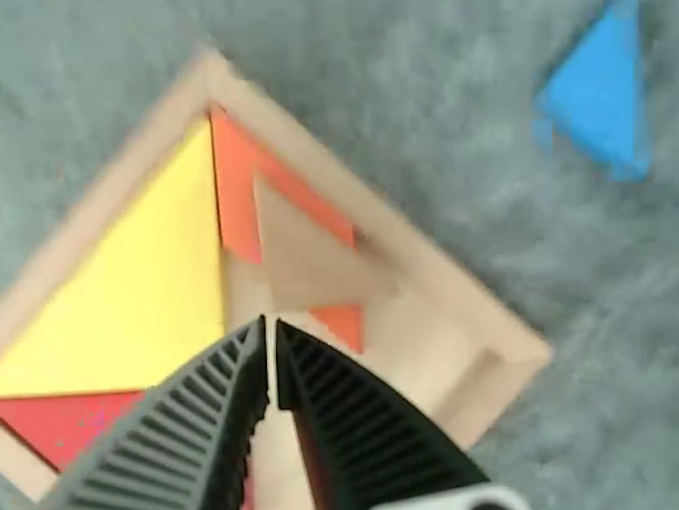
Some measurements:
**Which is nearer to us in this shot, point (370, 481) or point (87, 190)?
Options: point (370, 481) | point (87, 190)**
point (370, 481)

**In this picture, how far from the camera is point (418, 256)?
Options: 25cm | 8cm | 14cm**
14cm

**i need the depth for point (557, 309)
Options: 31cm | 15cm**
15cm

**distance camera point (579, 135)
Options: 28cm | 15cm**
15cm

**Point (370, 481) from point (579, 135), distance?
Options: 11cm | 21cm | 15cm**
11cm

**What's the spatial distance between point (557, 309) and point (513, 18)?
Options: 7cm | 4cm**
7cm

